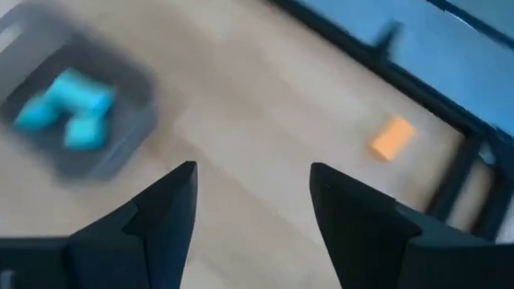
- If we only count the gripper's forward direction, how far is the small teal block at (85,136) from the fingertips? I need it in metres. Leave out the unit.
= 0.226
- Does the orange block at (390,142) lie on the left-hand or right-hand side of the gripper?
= right
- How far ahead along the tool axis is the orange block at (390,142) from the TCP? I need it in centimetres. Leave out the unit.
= 24.9
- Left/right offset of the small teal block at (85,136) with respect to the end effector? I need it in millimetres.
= left 184
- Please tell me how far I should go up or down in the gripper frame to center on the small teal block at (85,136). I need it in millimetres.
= down 84
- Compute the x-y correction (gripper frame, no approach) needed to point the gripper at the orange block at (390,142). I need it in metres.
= right 0.192 / down 0.102
